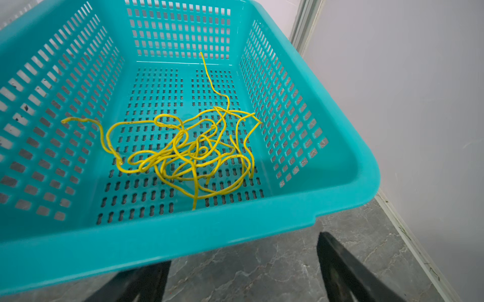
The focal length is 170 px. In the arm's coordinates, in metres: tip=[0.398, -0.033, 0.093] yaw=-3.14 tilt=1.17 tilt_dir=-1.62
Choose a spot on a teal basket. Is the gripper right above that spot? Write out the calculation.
Teal basket: at (183, 235)
Where the gripper would land: (242, 241)
Error right in the image ≈ -0.028 m
Error up in the image ≈ -0.004 m
Image right, in the arm's axes = (cos(yaw), sin(yaw)) = (cos(-3.14), sin(-3.14)) = (-1.000, -0.002)
Image up, in the arm's axes = (-sin(yaw), cos(yaw)) = (0.002, -1.000)
Move = error right × image right + error up × image up = -0.028 × (-1.000, -0.002) + (-0.004) × (0.002, -1.000) = (0.028, 0.004) m
New position = tip + move = (0.398, -0.033) + (0.028, 0.004) = (0.426, -0.029) m
Distance to move = √(0.028² + 0.004²) = 0.028 m
Lined up (within 0.02 m)? 0.028 ≥ 0.02, so no
